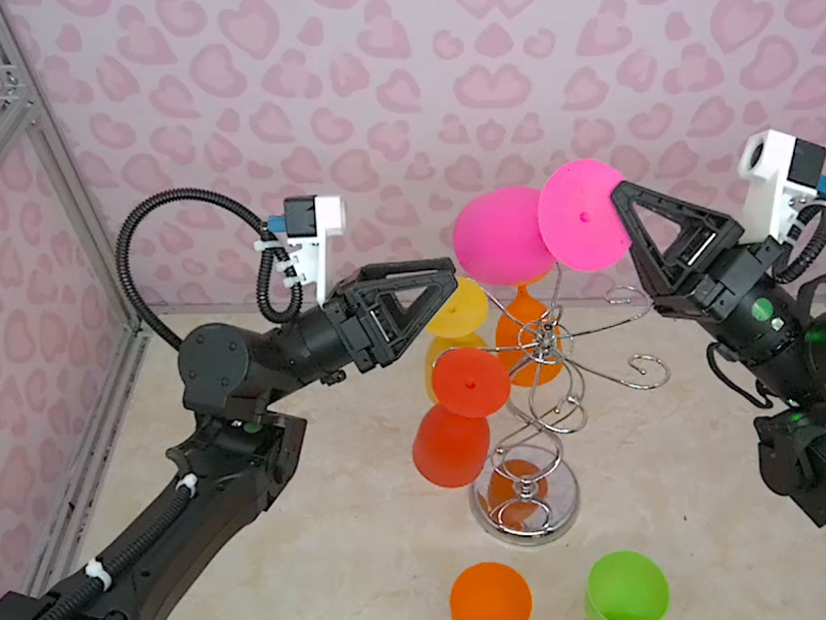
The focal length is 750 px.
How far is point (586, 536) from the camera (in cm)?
96.8
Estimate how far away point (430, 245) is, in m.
1.177
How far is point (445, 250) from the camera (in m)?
1.184
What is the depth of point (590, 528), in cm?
97.4
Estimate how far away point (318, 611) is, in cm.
90.8
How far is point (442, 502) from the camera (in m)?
0.998
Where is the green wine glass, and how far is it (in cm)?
(627, 595), 79.8 cm
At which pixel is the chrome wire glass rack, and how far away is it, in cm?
(527, 495), 98.6 cm
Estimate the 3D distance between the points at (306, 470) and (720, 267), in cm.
67.8
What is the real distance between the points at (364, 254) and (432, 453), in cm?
46.3
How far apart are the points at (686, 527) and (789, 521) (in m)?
0.138
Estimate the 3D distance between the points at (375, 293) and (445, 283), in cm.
5.7
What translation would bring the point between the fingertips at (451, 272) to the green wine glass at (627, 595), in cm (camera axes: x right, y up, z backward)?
18.8, -32.3, -17.6
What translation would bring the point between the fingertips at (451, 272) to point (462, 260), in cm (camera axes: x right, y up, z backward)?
1.0, 1.5, -3.2
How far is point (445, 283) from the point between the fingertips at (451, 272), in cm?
3.8
